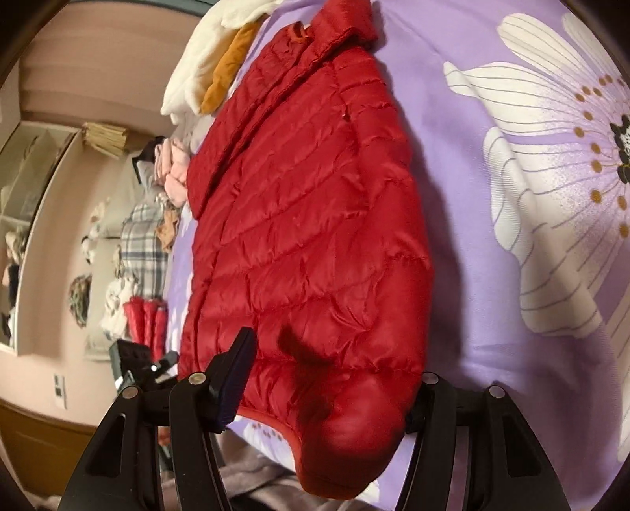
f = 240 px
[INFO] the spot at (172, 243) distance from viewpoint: 91.0 cm
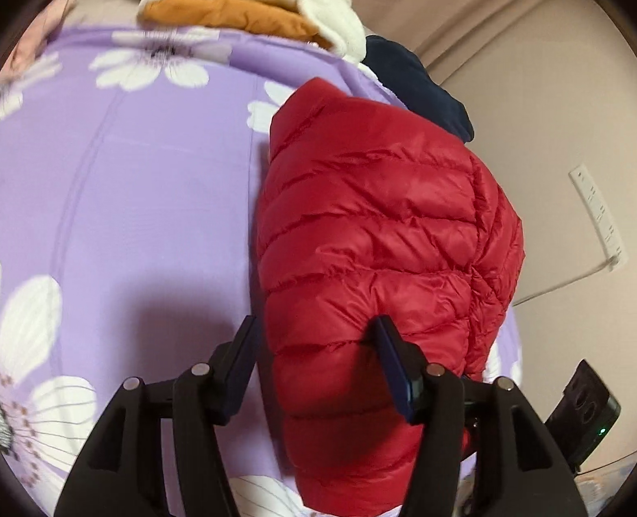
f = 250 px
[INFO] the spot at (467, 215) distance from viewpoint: 13.0 cm
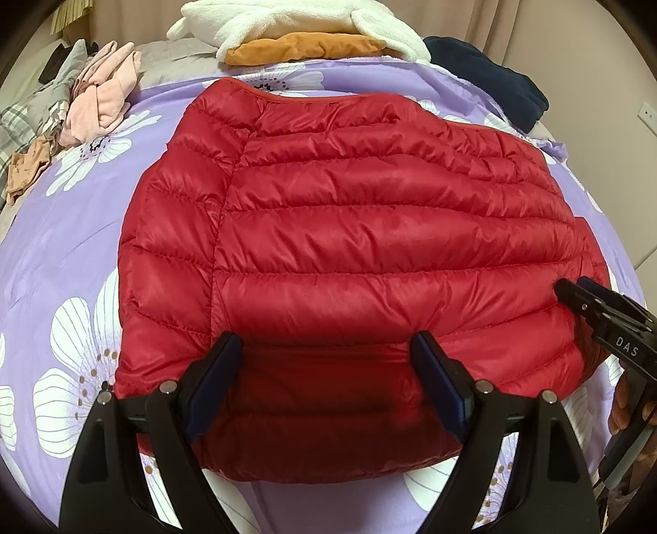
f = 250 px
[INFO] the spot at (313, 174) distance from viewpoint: 12.3 cm
